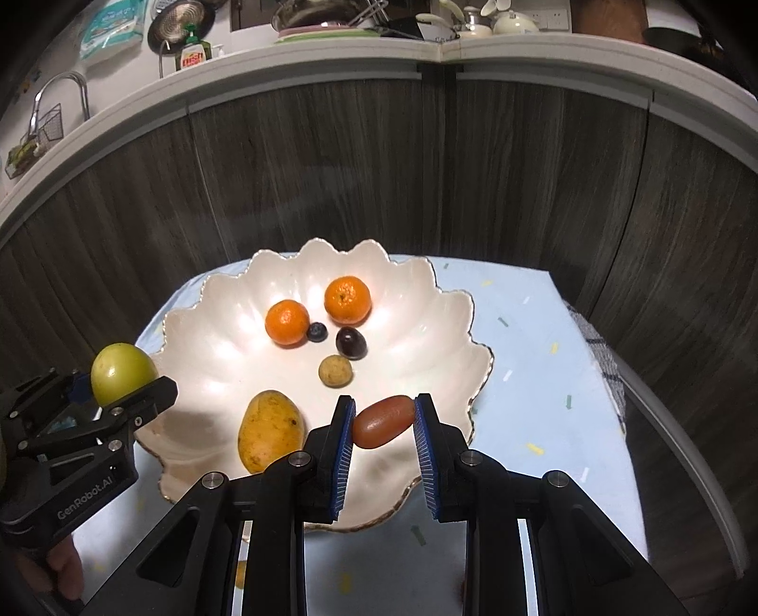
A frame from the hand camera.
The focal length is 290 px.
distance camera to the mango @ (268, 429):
18.0 cm.
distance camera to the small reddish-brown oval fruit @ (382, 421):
10.7 cm.
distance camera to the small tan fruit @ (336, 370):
23.3 cm.
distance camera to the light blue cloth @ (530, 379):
24.2 cm.
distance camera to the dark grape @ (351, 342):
25.4 cm.
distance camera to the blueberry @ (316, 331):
27.9 cm.
